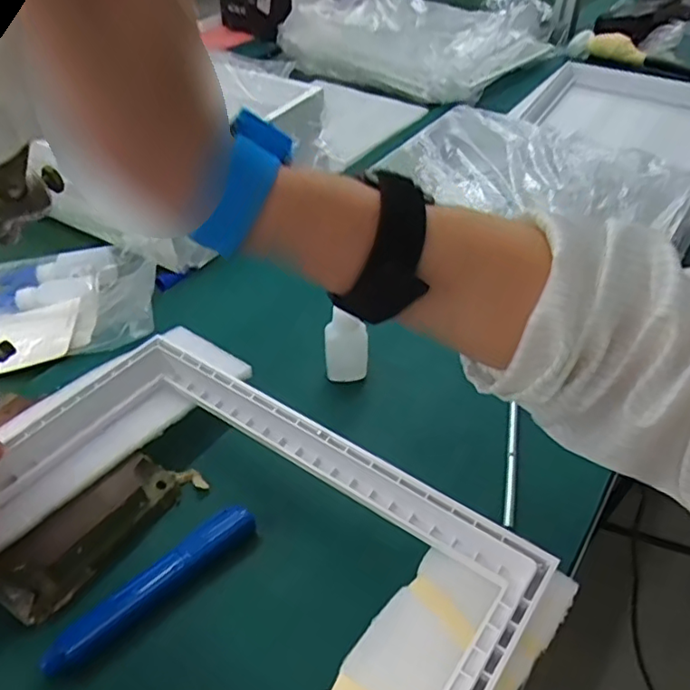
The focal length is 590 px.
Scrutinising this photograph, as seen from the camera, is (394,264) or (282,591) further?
(282,591)

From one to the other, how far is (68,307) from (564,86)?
732mm

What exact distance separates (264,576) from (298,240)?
0.238m

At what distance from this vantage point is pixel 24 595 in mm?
359

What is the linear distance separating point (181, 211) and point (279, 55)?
876 millimetres

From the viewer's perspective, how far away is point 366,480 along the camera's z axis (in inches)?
14.81

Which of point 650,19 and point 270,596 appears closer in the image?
point 270,596

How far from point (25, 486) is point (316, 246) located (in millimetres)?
263

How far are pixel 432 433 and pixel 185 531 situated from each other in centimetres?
20.4

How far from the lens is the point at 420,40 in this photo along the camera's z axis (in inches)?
34.56

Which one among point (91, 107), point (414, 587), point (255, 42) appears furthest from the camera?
point (255, 42)

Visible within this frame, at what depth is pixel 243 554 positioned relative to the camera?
0.397m

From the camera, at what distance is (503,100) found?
43.78 inches

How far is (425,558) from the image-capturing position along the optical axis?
35.0 cm

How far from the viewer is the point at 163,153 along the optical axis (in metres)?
0.242

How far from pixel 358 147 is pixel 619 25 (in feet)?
1.391

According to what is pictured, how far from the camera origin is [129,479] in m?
0.401

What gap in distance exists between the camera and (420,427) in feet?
1.591

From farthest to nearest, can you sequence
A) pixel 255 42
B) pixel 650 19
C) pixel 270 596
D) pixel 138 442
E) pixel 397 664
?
pixel 255 42
pixel 650 19
pixel 138 442
pixel 270 596
pixel 397 664

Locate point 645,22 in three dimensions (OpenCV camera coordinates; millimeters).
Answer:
(447, -475, 915)

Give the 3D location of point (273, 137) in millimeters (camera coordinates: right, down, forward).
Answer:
(-29, -84, 253)

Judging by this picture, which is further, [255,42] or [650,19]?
[255,42]

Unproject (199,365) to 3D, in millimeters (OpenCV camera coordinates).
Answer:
(-104, 16, 431)
